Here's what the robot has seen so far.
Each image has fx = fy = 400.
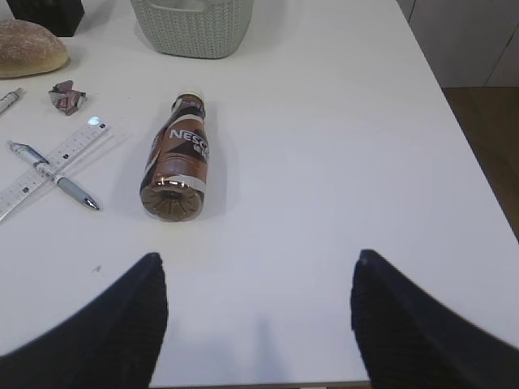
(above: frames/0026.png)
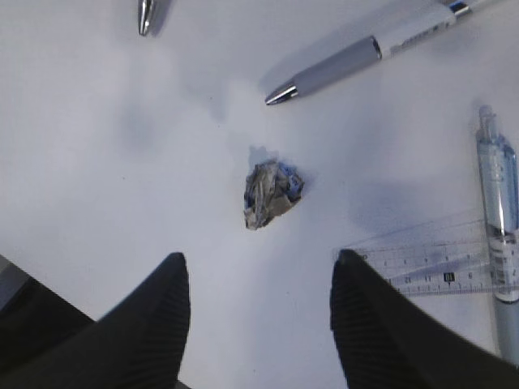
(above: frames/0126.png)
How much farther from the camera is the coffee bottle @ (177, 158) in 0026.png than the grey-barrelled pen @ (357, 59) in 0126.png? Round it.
18 cm
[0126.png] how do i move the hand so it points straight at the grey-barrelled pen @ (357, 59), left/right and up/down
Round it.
5 cm right / 5 cm up
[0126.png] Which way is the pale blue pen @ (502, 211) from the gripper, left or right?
right
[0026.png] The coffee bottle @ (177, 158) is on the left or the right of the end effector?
left
